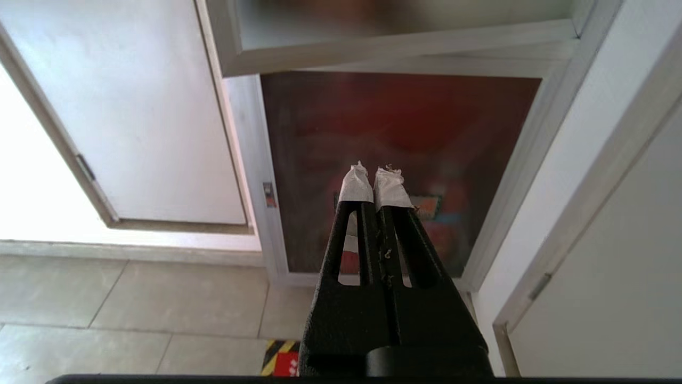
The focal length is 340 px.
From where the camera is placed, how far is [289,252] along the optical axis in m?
1.046

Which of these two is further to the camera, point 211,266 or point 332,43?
point 211,266

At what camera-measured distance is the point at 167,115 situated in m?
0.994

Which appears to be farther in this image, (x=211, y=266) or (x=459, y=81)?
(x=211, y=266)

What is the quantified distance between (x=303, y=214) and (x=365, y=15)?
0.564 meters

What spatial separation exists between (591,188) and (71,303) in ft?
5.356

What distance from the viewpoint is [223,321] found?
1224 millimetres

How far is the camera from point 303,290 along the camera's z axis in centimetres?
129.9

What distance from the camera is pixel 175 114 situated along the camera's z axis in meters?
0.993

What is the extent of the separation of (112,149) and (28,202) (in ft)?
1.451

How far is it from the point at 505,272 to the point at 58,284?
1.581m

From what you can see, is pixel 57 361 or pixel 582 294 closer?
pixel 582 294

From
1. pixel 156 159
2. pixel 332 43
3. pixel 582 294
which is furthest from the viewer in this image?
pixel 156 159

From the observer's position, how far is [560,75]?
25.30 inches

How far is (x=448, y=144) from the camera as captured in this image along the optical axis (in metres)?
0.771

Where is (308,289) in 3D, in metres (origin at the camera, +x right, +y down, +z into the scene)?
(-0.130, 0.356, 1.302)

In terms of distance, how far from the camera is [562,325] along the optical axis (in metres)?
0.739

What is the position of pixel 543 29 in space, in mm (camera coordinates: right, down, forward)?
(334, -277, 571)

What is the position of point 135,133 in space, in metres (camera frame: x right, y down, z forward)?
(-0.631, -0.186, 1.042)

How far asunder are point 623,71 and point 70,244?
5.783 ft

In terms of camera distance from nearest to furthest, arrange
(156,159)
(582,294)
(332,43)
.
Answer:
(332,43) < (582,294) < (156,159)

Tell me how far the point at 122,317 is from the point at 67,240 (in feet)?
1.344

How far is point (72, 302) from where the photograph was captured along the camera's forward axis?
125.5 centimetres
